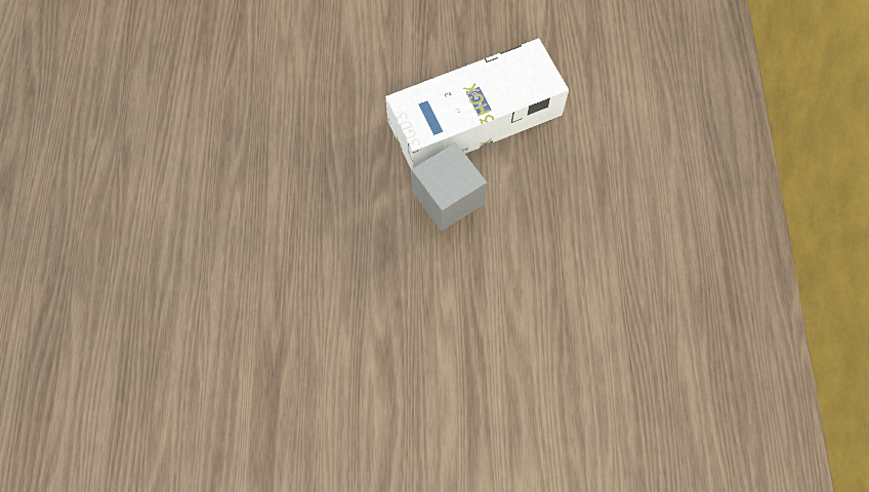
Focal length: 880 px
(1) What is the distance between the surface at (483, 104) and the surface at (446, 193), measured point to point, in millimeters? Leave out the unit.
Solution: 93
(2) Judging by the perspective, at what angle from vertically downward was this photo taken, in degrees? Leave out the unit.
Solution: 22
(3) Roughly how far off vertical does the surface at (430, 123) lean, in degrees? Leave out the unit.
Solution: 90
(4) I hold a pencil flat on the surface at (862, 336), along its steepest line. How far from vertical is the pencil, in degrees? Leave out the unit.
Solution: 0
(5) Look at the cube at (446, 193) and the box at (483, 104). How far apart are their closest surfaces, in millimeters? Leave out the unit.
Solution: 7
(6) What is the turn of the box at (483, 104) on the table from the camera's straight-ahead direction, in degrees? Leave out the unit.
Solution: 66
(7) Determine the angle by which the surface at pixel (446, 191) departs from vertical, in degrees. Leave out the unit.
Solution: 90
